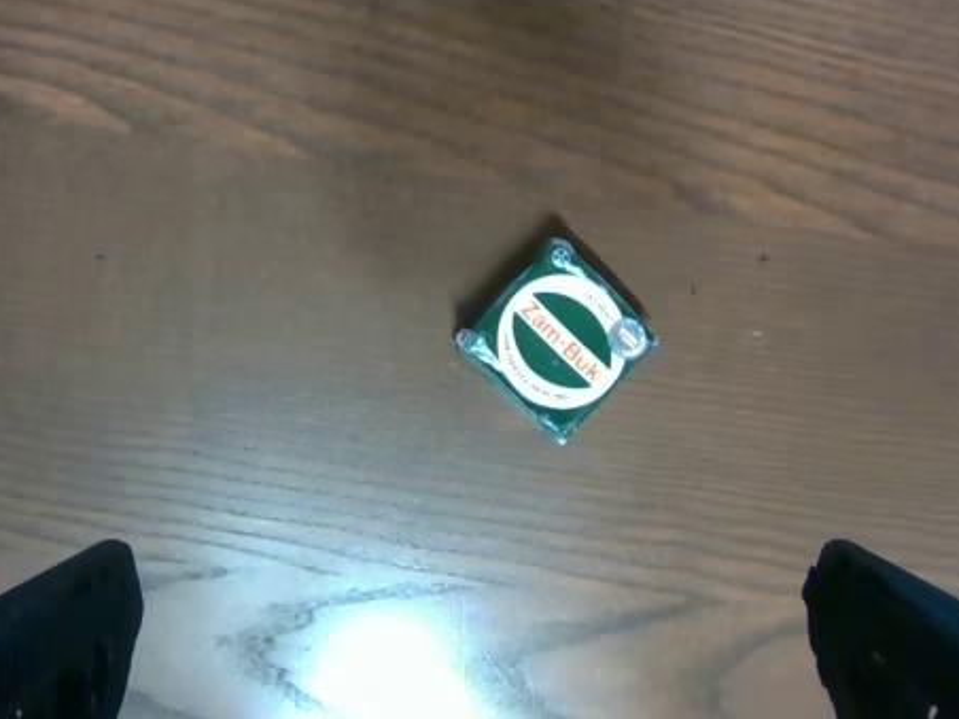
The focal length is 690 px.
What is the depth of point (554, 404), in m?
0.289
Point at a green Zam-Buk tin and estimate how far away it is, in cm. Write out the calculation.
Position in the image: (561, 338)
Edge pixels: (507, 391), (611, 288)
Size in pixels = √((611 - 507)² + (391 - 288)²) = 146 px
True size ≈ 6.2 cm
Distance = focal length · true size / size in pixels = 690 · 6.2 / 146 = 29.3 cm
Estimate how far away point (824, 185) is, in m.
0.330
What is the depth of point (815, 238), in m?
0.330
